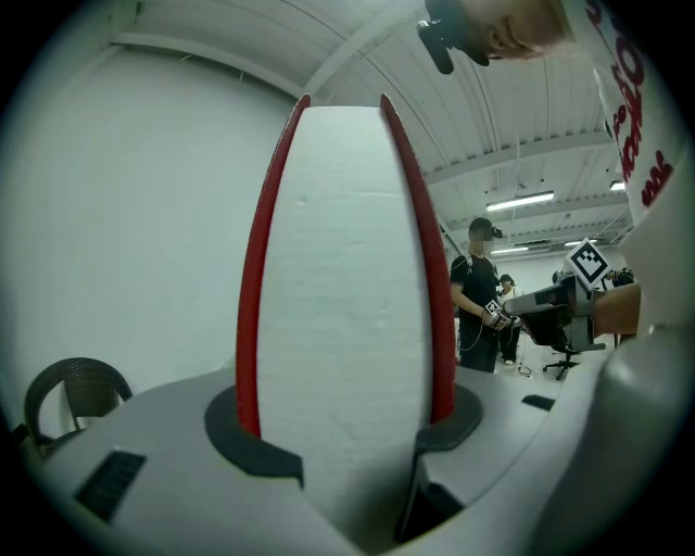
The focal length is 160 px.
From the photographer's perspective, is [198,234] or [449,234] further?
[449,234]

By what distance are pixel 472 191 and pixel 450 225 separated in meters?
1.54

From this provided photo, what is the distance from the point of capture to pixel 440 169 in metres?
2.15

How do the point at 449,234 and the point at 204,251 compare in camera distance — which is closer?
the point at 204,251

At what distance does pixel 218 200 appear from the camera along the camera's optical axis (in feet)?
2.42

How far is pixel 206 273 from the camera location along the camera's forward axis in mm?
689

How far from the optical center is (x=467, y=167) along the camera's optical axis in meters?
1.85

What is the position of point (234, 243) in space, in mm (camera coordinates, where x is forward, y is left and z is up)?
(798, 637, 188)

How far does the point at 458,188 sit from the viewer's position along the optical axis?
8.374 feet

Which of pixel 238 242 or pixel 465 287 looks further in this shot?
pixel 465 287

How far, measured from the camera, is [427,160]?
2007mm

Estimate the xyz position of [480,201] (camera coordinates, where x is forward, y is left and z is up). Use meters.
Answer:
(2.816, -2.881, 1.662)

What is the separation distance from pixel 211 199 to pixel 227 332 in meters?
0.74

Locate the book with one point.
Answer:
[341, 272]

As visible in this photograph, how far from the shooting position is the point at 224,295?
2.435 ft

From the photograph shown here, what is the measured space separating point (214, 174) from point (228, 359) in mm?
1047

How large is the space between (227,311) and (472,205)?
453.5 cm

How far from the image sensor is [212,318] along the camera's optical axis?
0.68m
